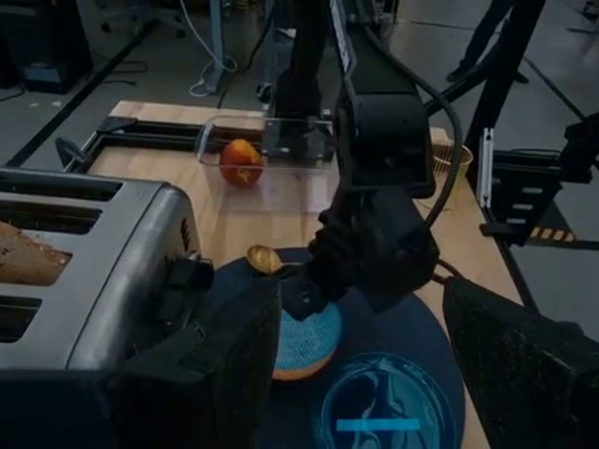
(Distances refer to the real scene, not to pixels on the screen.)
How far is it from pixel [146, 53] over to pixel [564, 195]? Answer in a sentence.
Pixel [564, 195] lies at a distance from pixel [146, 53] of about 3.215 metres.

How far does pixel [403, 331] lie from the point of view of this shot? Answer in a sentence.
The distance from the camera to pixel [403, 331] comes out to 0.533 metres.

Am I right that pixel [132, 202] is closer to the camera than pixel [564, 195], or not?
yes

